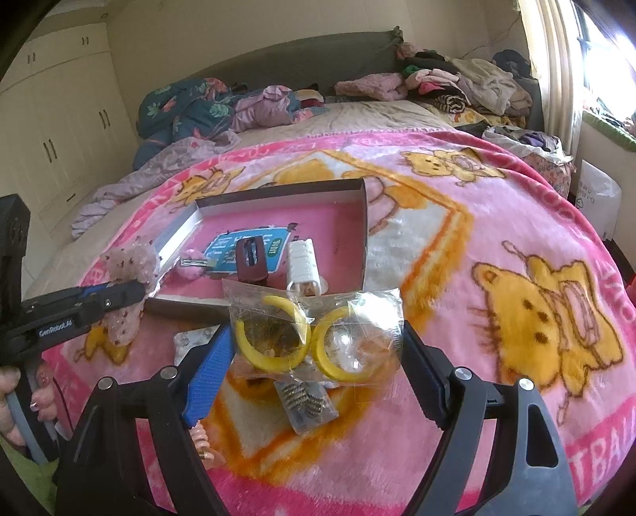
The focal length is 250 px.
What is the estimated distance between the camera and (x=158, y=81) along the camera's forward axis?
5.356 ft

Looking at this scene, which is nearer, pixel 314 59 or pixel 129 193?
pixel 129 193

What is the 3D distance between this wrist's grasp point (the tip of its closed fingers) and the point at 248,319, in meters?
0.040

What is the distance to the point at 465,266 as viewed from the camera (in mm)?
222

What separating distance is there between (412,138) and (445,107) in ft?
3.027

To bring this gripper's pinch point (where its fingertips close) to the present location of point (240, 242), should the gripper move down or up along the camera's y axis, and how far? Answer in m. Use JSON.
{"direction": "up", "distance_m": 0.058}

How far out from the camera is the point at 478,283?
0.202 meters

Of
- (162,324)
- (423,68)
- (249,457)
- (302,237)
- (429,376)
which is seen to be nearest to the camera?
(429,376)

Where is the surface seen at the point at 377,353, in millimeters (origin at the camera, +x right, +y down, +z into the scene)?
(27, 41, 100)

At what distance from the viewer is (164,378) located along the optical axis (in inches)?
2.58

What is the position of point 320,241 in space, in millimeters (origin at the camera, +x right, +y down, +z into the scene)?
(6, -24, 299)

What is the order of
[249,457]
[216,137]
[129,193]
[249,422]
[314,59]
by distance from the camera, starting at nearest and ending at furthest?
[249,457], [249,422], [129,193], [216,137], [314,59]

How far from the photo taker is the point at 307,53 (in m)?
1.418

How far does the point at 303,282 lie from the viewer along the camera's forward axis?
19.3 centimetres

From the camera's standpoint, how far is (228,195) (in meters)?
0.388

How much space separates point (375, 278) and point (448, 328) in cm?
9.0

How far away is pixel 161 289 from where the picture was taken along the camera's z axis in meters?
0.279

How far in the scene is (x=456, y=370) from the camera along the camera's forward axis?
0.070 meters

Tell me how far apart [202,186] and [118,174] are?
240.4cm

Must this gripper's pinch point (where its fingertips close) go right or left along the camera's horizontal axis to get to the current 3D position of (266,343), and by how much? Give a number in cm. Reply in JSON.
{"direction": "left", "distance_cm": 2.3}

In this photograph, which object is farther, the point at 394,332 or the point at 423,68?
the point at 423,68

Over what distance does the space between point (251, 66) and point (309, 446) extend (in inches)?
90.86

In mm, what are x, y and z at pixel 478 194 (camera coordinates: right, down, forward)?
(263, -108, 321)

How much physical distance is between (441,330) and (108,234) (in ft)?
2.859

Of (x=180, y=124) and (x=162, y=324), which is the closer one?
(x=162, y=324)

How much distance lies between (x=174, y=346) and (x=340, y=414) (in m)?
0.180

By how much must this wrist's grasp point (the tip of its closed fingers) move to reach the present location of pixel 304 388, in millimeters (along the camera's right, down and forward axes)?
(-9, 54, 26)
